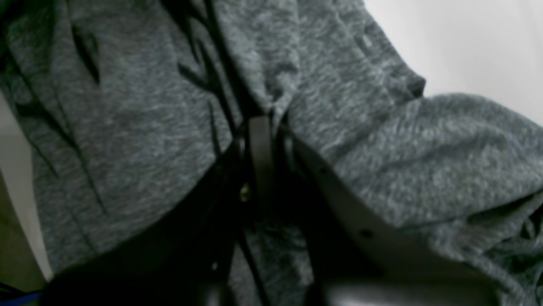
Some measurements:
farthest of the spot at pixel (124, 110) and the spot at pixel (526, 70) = spot at pixel (526, 70)
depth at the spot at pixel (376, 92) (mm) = 122
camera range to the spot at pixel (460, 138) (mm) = 124
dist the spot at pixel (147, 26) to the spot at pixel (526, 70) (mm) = 221
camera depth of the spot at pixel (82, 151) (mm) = 97
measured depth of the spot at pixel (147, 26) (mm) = 115
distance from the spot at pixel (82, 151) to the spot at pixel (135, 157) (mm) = 21
